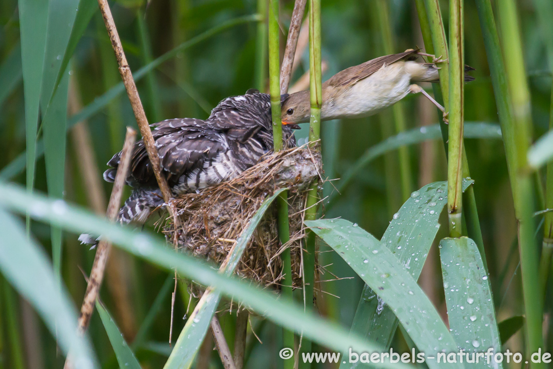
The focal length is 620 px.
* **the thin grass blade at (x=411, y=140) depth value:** 17.9 in
